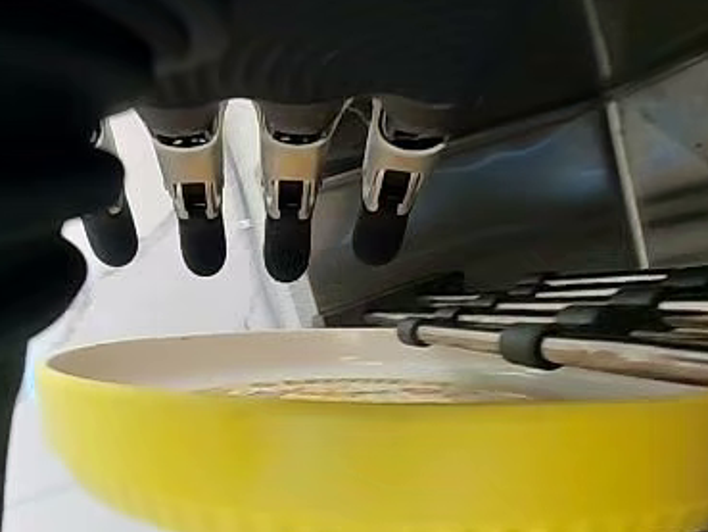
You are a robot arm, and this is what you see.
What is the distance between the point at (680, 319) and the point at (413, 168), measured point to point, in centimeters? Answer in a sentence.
Taking depth into account, the point at (680, 319) and the point at (413, 168) are 7.5 centimeters apart.
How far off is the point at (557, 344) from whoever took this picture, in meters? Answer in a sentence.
Along the camera's viewing axis, the point at (557, 344) is 0.170 meters out.
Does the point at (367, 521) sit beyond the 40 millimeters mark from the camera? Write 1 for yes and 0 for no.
1
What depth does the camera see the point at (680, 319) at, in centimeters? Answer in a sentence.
The point at (680, 319) appears at a camera distance of 16.3 centimeters.
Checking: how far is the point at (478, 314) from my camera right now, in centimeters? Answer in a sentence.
The estimated depth of the point at (478, 314) from the camera is 23.8 centimeters.
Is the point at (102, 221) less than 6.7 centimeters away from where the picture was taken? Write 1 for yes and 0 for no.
0
